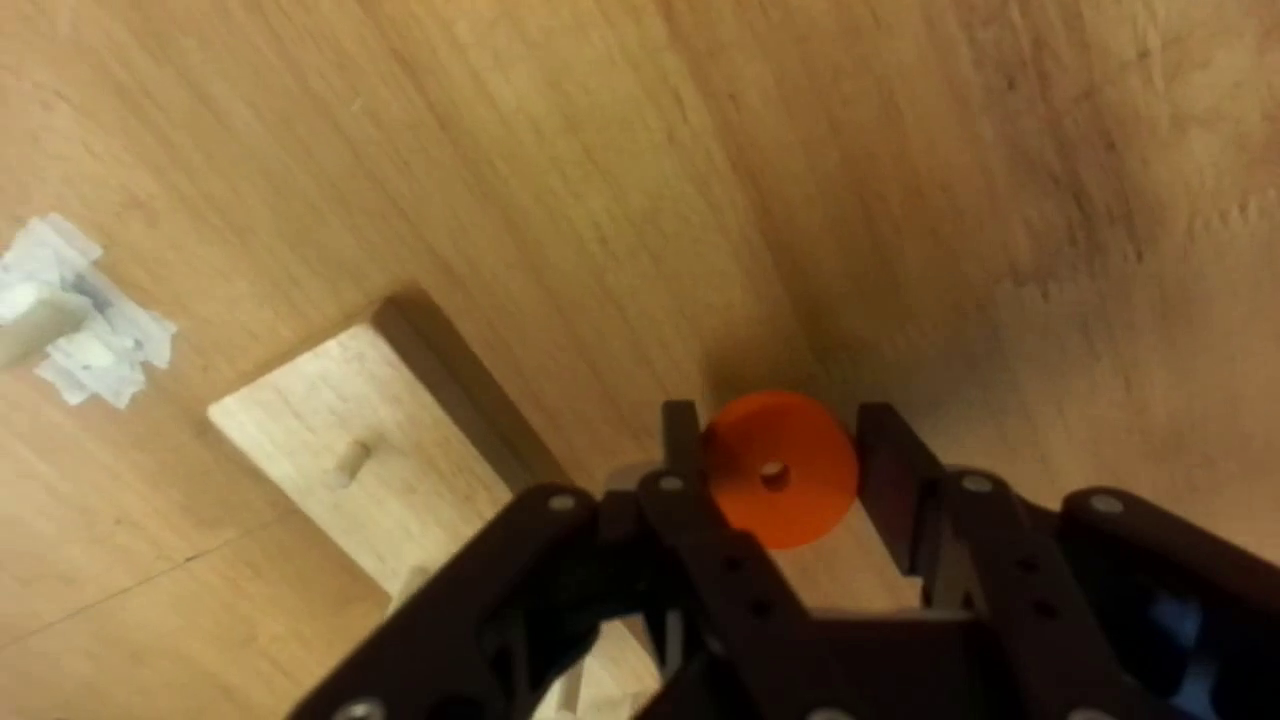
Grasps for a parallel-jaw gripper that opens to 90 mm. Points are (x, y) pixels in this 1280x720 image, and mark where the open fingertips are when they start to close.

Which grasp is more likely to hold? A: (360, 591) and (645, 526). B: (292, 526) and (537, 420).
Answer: B

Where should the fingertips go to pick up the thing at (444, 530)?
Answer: [[281, 507], [507, 397]]

